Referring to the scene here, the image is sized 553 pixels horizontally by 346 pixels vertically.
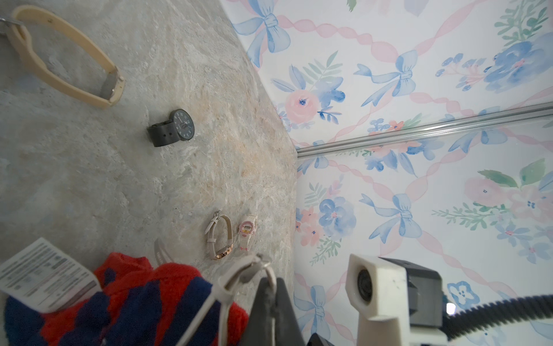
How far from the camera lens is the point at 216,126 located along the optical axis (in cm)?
35.1

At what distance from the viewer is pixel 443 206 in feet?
1.969

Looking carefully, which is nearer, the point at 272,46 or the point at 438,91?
the point at 272,46

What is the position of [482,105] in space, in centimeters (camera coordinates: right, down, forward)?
(65.7, -20.7, 60.4)

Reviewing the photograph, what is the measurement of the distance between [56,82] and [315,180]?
0.734 metres

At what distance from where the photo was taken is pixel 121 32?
0.215 metres

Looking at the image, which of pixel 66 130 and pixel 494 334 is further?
pixel 494 334

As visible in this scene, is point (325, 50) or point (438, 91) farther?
point (438, 91)

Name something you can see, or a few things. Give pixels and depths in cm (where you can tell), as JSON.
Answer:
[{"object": "grey-strapped watch", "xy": [220, 236], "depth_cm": 33.0}, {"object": "white care label", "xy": [44, 275]}]

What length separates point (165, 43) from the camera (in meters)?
0.268

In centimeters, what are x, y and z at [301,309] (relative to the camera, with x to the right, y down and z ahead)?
(9.9, 42.1, 65.4)

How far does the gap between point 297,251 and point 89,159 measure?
0.668m

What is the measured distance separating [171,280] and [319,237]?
0.654 metres

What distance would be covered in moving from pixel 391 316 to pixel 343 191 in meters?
0.662

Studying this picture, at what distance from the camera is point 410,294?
11.2cm

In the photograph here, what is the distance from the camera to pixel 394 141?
729 mm

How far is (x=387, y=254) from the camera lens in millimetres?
609

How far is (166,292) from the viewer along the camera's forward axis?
118mm
